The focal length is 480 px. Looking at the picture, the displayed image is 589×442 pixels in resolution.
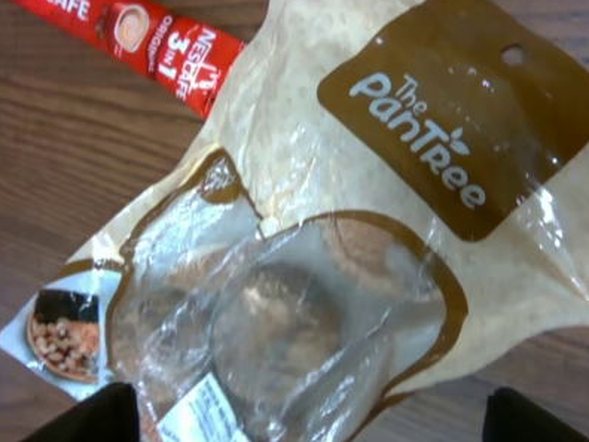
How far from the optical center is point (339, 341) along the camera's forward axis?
0.524 ft

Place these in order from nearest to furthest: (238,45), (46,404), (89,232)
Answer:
(238,45) < (89,232) < (46,404)

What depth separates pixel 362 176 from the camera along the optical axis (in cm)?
14.9

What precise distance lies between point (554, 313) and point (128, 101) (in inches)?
7.49

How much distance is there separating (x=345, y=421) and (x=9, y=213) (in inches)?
8.09

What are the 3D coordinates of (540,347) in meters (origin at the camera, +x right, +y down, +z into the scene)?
(0.082, 0.042, 0.155)

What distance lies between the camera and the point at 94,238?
0.664 ft

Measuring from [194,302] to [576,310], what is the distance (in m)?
0.131

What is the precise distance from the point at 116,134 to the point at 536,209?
0.586 feet

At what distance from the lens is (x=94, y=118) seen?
9.05 inches

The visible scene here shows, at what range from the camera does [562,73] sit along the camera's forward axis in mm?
142

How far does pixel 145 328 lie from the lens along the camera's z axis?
0.193 metres

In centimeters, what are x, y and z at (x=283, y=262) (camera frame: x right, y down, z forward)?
(-0.4, 1.5, 16.9)

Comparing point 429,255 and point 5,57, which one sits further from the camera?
point 5,57

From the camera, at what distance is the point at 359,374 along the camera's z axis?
0.523ft

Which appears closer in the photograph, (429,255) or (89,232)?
(429,255)

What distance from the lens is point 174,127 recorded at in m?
0.211

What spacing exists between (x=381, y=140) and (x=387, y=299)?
0.049m

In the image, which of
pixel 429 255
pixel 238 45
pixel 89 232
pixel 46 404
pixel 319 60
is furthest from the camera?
pixel 46 404

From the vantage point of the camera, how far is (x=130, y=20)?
0.202 m

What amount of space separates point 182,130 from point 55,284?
83 mm

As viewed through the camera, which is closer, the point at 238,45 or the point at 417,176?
the point at 417,176

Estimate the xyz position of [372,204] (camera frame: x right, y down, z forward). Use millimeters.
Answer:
(24, -5, 148)
